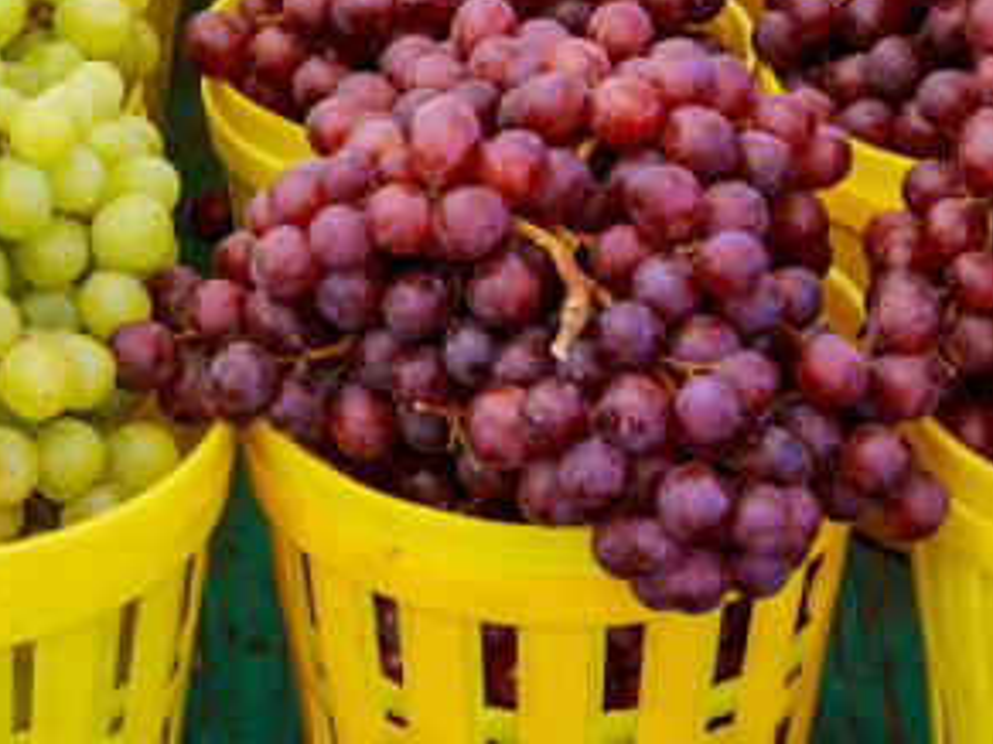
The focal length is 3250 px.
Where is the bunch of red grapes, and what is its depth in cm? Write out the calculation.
Pixel: (564, 305)
Edges: (230, 237), (933, 401)
Span in the image = √((933 − 230)² + (401 − 237)²) = 722 px
Actual span ≈ 23.1 cm
Depth = focal length × actual span ÷ span in the image = 3250 × 23.1 ÷ 722 = 104.0 cm
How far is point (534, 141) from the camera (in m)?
1.038
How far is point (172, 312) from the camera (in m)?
1.123
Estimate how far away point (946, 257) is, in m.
1.099
